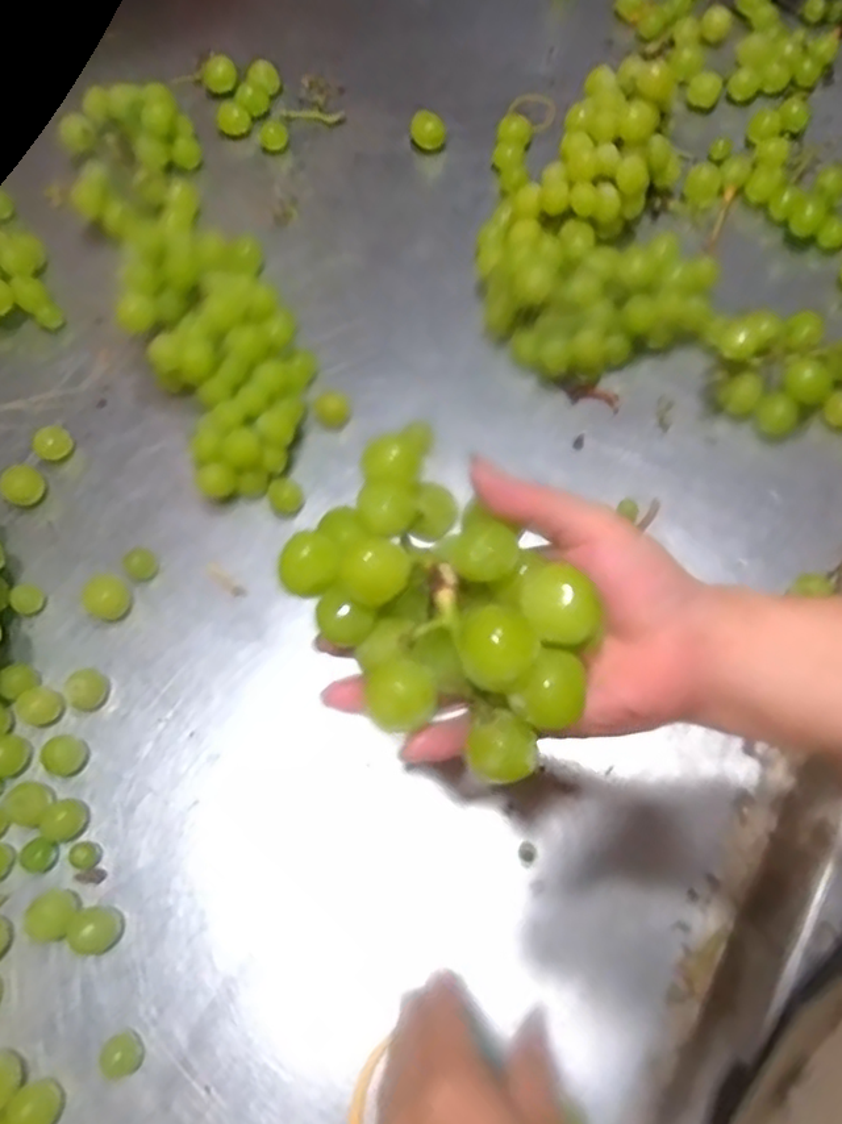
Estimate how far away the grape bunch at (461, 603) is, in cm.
27.4
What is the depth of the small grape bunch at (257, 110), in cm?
66.9
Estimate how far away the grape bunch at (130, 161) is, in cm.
63.5
